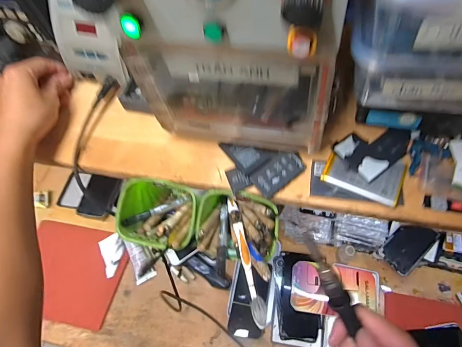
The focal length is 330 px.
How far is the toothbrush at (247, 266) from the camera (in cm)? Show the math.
Opposite edges: (231, 196), (263, 329)
True size across the view ≈ 17.4 cm
Apparent size = √((263 - 231)² + (329 - 196)²) = 137 px
Distance from the camera = focal length × true size / apparent size = 330 × 17.4 / 137 = 41.9 cm
